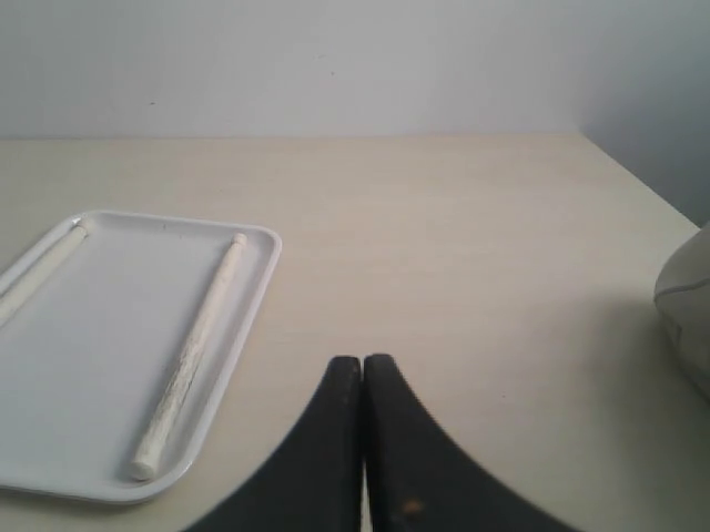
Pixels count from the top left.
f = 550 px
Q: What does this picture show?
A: A robot gripper faces a pale tabletop with a shallow tray holding two long, thin sticks on the left and a rounded grey object partly in view on the right.
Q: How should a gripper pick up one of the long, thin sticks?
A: Close the fingers gently across its narrow width, near the middle.
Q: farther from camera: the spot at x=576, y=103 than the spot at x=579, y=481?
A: Yes.
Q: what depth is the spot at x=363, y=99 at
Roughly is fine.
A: The camera is 0.65 m from the spot at x=363, y=99.
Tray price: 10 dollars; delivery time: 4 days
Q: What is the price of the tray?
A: 10 dollars
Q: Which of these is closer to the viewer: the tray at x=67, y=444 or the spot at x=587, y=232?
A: The tray at x=67, y=444 is the nearer one.
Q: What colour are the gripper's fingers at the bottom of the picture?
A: Black
